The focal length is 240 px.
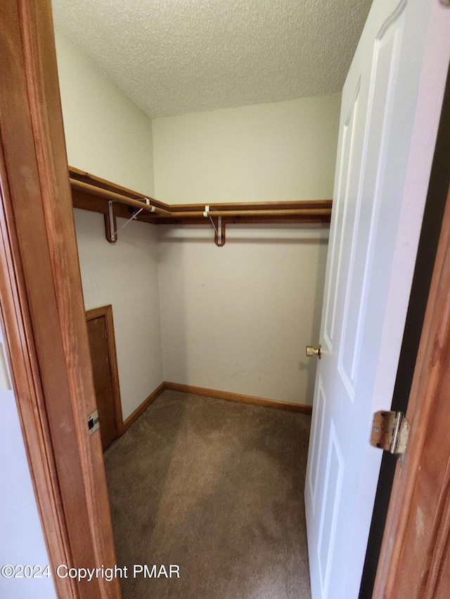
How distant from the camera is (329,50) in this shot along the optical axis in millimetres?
1297

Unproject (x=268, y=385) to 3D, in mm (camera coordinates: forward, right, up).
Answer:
(2203, 398, -783)

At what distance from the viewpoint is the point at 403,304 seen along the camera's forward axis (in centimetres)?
46

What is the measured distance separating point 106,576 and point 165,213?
1854 millimetres

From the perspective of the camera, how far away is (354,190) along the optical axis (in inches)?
29.6

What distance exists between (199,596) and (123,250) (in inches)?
75.6

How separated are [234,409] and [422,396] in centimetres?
198

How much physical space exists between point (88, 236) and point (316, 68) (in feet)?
5.55

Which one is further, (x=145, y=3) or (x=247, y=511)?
(x=247, y=511)

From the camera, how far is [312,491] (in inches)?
45.9

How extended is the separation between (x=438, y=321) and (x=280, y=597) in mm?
1391

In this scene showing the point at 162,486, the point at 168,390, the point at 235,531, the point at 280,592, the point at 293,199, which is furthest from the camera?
the point at 168,390

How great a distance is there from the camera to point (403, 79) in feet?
1.48

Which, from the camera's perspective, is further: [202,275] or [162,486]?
[202,275]

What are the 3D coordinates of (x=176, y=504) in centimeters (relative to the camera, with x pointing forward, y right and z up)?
(141, -28, -119)

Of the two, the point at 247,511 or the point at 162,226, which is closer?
the point at 247,511

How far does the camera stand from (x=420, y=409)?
42 cm

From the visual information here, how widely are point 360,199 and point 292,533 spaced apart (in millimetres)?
1604

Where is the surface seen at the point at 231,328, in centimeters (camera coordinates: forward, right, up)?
(218, 6, -26)

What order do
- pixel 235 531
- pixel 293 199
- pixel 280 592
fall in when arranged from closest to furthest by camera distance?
pixel 280 592
pixel 235 531
pixel 293 199

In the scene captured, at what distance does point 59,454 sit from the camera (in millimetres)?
604

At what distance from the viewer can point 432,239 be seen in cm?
53

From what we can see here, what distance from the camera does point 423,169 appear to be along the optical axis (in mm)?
409
